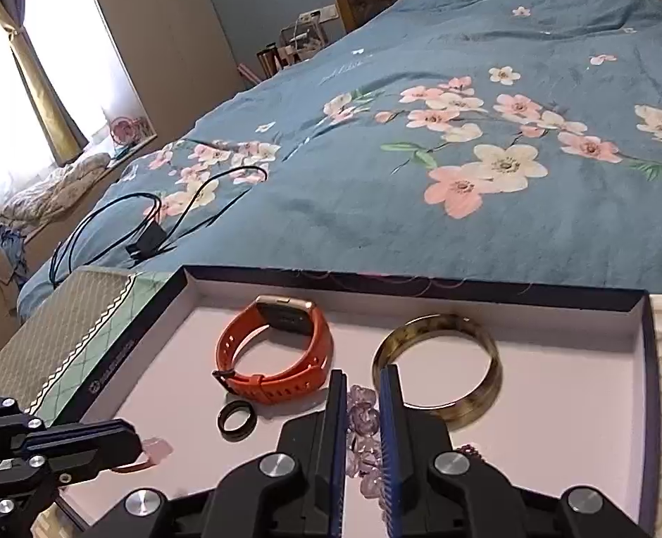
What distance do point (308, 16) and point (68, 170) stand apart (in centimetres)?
160.7

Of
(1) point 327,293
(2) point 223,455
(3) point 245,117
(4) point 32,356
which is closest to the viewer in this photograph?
(2) point 223,455

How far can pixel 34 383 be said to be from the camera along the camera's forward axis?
12.46 inches

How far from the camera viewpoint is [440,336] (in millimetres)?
219

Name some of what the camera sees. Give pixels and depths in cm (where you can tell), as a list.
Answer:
- brown bangle (438, 368)
- black ring (239, 418)
- shallow white-lined box tray (568, 424): 15.7 cm
- blue floral bed (498, 142): 48.6 cm
- clear lilac bead bracelet (363, 437)
- orange smartwatch (275, 352): 25.2 cm

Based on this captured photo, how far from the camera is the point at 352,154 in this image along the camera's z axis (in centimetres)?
53.8

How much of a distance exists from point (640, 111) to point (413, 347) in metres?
0.63

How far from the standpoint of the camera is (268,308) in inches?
9.97

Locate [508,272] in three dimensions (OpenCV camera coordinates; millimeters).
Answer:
(153, 2, 354)

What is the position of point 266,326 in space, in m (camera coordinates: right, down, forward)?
(-0.041, 0.036, 0.272)

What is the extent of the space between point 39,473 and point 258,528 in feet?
0.42

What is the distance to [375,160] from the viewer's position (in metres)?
0.51

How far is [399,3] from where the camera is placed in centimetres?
164.9

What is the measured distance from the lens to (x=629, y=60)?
702mm

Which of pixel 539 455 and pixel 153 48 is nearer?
pixel 539 455

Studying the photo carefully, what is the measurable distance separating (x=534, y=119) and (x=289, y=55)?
2.06 meters

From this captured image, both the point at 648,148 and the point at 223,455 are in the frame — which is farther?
the point at 648,148

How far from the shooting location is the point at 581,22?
1.04m
